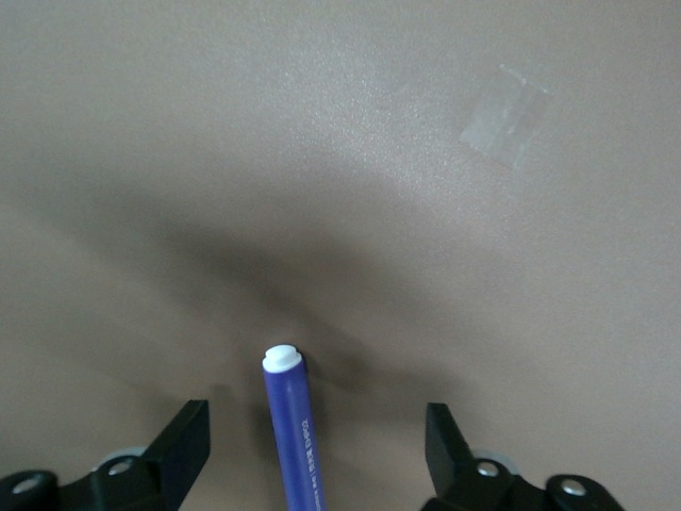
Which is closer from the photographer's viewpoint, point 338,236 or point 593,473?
point 338,236

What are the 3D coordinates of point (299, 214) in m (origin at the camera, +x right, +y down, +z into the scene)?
(-0.016, -0.017, 0.150)

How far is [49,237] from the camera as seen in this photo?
151mm

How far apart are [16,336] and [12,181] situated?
60mm

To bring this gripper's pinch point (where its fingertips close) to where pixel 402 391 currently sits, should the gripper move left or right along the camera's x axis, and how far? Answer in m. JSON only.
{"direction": "right", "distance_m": 0.034}

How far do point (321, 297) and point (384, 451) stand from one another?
72mm

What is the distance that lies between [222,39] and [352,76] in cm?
4.5

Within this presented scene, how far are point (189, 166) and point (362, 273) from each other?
7.3cm

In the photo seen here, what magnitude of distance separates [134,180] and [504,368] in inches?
6.21

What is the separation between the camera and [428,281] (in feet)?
0.51

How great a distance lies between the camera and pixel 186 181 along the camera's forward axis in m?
0.15

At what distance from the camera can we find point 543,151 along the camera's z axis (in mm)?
146

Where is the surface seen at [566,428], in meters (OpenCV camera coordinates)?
(0.093, 0.070, 0.170)

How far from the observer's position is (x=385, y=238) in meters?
0.15

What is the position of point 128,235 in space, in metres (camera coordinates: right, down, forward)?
(-0.080, -0.009, 0.151)

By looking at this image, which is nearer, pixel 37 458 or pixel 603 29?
pixel 603 29

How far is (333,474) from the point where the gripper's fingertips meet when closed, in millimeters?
31

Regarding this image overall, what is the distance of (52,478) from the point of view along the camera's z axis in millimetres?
102

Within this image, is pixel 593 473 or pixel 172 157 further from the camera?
pixel 593 473

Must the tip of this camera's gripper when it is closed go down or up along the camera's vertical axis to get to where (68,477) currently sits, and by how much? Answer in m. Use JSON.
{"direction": "down", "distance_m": 0.030}

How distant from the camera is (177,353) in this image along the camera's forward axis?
0.16m

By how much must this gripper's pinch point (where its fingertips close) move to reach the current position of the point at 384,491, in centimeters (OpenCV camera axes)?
(2.8, 3.7, 1.2)

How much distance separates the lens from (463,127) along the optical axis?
0.14 meters

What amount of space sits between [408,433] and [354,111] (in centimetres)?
12.8

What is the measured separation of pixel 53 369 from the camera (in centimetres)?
16.2
